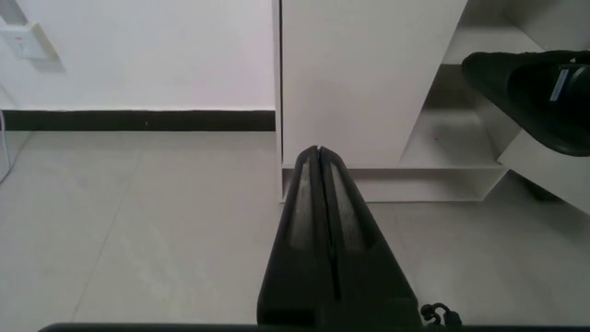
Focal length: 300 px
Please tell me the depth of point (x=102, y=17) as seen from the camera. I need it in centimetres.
about 67.8 cm
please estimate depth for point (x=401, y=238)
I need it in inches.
about 29.1 in
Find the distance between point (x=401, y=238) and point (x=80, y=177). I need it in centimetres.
about 85.3 cm
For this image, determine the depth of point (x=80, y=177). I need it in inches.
about 31.2 in
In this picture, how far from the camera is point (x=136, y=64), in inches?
about 29.9 in
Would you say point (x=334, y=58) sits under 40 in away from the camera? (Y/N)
Y
